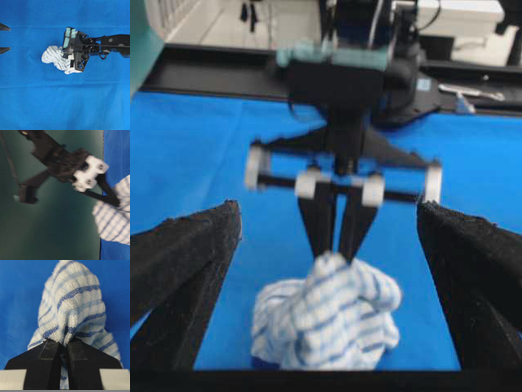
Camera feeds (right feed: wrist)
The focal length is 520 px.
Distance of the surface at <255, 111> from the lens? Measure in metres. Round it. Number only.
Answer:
0.78
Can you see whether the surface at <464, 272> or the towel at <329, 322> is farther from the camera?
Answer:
towel at <329, 322>
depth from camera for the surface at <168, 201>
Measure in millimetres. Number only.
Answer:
600
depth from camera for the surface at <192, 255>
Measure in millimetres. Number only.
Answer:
125
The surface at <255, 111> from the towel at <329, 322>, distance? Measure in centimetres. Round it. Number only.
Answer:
51
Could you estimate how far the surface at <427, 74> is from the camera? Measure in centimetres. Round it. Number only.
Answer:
93
